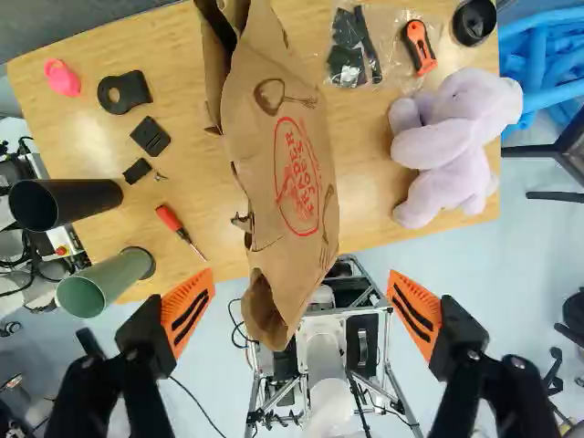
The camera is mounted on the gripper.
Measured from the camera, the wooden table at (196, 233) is 54 centimetres away.
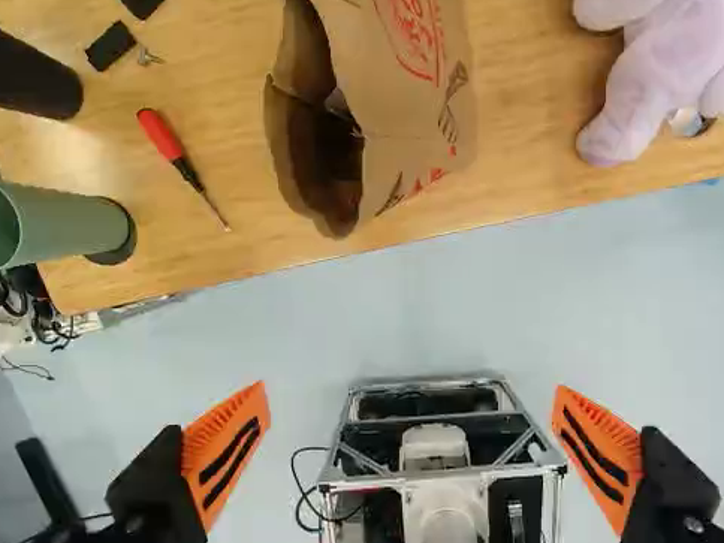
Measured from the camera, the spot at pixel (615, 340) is 117 centimetres away.
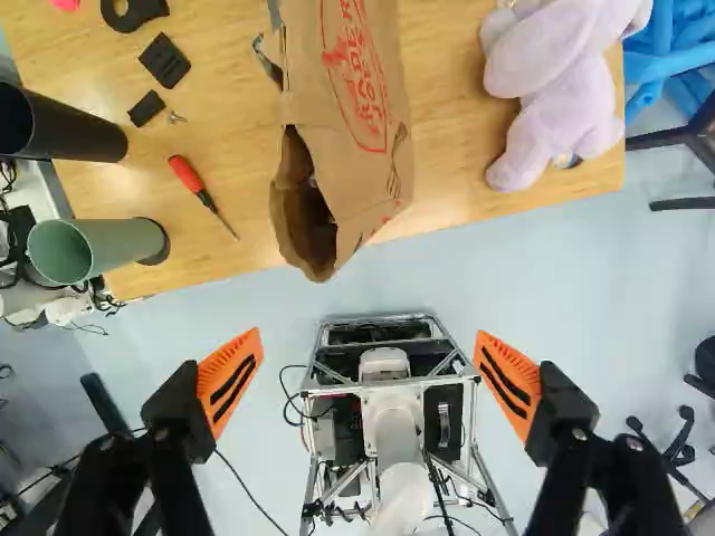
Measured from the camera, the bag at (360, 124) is 31 centimetres away.
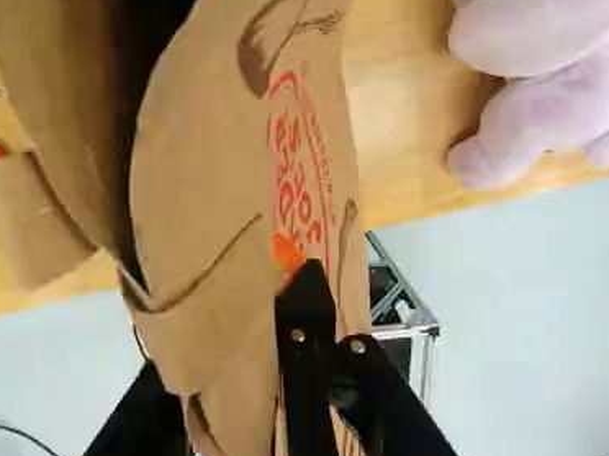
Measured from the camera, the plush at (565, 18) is 31 centimetres away.
